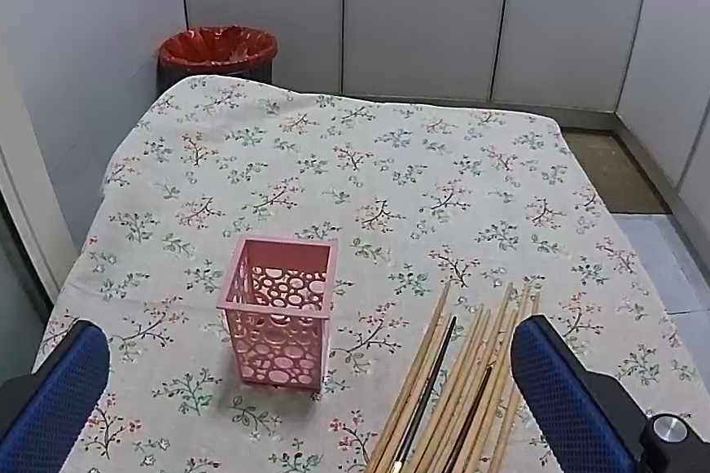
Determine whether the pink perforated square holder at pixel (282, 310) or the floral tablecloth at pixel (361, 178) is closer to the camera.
the pink perforated square holder
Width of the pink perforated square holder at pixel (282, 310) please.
7.3cm
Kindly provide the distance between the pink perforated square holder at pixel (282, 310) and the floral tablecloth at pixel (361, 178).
31.1cm
